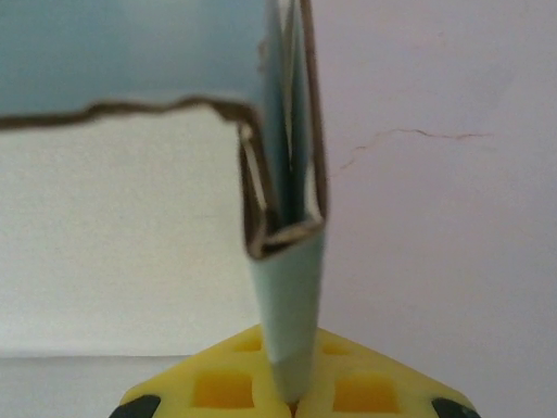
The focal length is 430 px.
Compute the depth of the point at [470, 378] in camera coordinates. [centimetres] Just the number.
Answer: 18.2
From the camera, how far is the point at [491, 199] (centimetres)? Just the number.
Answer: 23.2
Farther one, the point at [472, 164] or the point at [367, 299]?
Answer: point at [472, 164]
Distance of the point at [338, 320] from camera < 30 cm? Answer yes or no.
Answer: Yes
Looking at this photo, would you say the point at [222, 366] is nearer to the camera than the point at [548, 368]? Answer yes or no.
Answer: Yes
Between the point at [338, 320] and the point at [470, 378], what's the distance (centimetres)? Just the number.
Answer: 6.1
